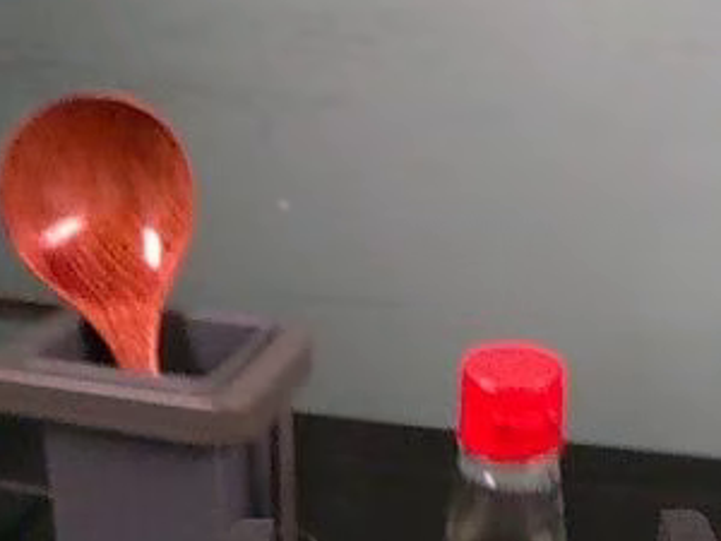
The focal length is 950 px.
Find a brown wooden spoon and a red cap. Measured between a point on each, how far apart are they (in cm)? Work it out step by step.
Brown wooden spoon: at (97, 188), depth ≈ 30.6 cm
Red cap: at (513, 381), depth ≈ 25.0 cm
Difference in the image plane ≈ 13.8 cm
Depth difference = 30.6 − 25.0 = 5.6 cm
Straight-line distance = √(difference in the image plane² + depth difference²) = √(13.8² + 5.6²) = 14.9 cm
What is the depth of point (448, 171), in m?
0.835
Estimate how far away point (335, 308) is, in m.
0.894
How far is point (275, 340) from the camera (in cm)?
29.8
